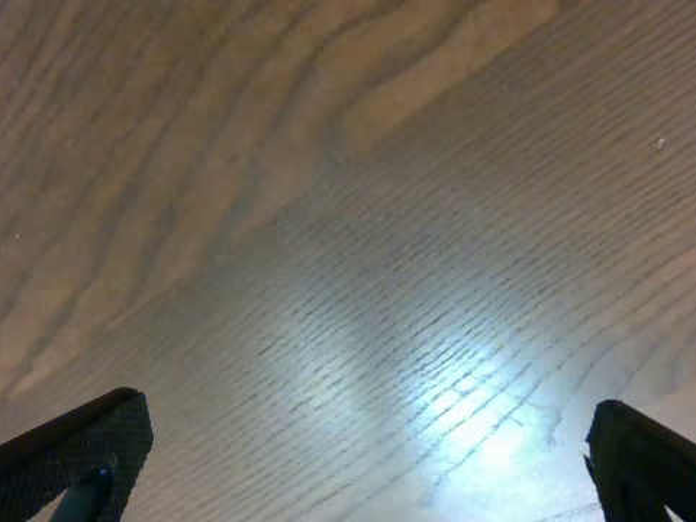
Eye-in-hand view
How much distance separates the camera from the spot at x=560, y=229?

19.7 cm.

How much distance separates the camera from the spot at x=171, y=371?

24.2 cm.

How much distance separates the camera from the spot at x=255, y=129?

19.8 cm.

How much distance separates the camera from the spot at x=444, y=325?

21.7 cm.

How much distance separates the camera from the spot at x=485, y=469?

24.0 cm.

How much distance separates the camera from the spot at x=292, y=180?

20.3 cm.

